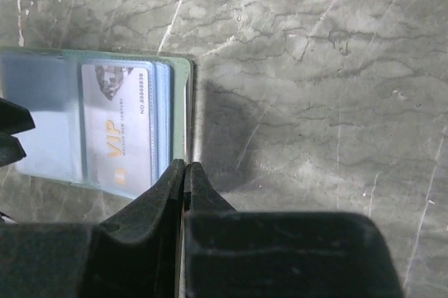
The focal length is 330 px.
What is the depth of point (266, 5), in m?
0.166
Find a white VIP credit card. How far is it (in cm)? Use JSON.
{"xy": [115, 91], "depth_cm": 20.7}
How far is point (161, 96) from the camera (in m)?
0.194
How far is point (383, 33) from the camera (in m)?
0.146
